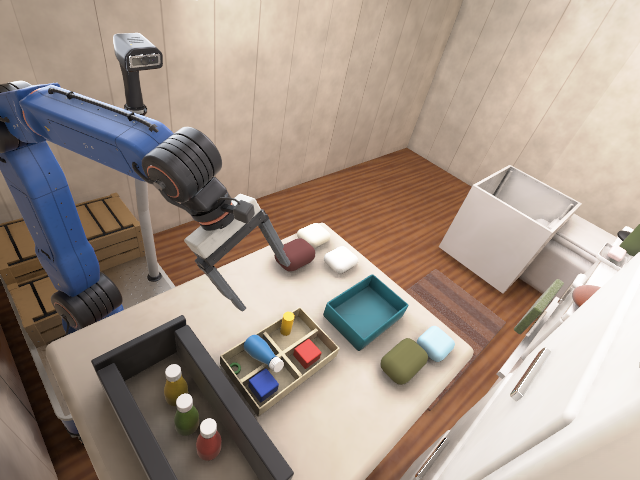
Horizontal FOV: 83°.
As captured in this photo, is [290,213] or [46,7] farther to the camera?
[290,213]

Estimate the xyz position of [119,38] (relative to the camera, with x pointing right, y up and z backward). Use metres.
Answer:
(-0.490, 0.492, -0.888)

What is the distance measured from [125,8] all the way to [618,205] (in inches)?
126.71

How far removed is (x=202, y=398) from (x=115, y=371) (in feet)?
0.561

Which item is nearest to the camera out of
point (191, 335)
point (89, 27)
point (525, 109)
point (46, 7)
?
point (191, 335)

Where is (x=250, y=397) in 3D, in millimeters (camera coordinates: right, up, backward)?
(-134, -304, -701)

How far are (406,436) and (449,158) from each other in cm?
261.2

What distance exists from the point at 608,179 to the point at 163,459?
318.7 cm

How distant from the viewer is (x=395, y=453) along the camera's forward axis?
152.0cm

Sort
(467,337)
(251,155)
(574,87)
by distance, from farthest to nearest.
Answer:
(574,87), (251,155), (467,337)

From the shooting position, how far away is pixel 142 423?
1.915 feet

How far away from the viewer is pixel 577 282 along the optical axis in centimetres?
118.1

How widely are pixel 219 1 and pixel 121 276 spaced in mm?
1307

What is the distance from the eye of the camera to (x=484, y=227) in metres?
2.230

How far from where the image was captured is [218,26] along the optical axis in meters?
1.708

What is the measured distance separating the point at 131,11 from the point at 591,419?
6.020 feet

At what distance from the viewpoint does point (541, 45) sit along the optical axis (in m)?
2.619

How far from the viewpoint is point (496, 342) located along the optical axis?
6.764 feet

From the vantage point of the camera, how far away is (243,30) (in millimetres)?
1803

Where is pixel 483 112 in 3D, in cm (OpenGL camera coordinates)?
(138.1, 107.7, -307.1)

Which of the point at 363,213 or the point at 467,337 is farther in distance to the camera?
the point at 363,213

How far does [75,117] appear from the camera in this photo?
0.568 m

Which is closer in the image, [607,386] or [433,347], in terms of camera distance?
[607,386]
